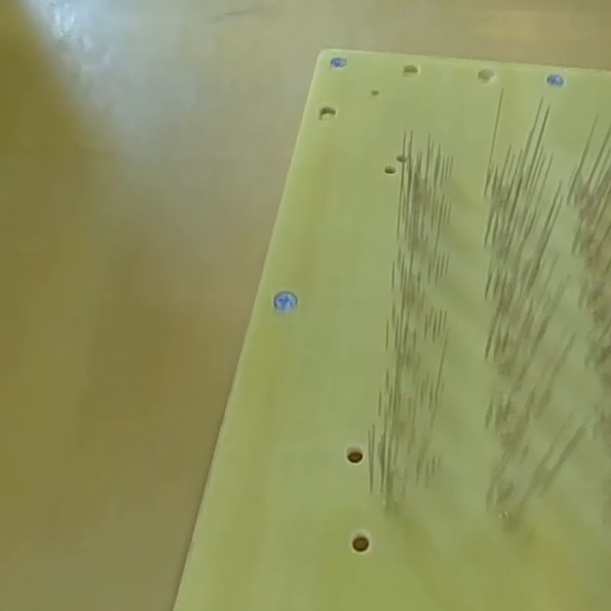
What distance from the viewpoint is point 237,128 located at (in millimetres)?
240

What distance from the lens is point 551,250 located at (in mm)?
153

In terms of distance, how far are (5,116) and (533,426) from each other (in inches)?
8.61

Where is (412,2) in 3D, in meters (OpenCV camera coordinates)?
(0.046, -0.130, 0.259)

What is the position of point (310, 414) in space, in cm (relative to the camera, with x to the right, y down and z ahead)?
(0.2, 2.2, 13.6)

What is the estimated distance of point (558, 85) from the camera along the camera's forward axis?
187 mm

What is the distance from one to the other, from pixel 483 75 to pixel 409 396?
0.114 metres

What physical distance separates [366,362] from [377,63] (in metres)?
0.108

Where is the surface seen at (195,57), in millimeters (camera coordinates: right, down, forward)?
(-43, -102, 258)

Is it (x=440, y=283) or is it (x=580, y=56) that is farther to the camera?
(x=580, y=56)

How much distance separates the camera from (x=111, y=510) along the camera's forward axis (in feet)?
0.611

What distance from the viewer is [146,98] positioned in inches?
9.82

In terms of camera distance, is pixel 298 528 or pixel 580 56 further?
pixel 580 56

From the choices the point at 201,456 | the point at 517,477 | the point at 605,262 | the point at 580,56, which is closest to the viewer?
the point at 517,477

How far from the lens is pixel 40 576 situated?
178 mm

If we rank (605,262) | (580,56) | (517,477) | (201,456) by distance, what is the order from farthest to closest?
(580,56) → (201,456) → (605,262) → (517,477)

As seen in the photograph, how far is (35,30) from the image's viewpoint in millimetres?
268

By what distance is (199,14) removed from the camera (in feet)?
0.875

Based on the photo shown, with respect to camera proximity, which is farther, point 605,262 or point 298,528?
point 605,262

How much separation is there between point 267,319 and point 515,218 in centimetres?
6.8

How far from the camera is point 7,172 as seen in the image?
237 mm

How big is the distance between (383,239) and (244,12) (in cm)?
15.7

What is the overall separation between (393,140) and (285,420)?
0.087m
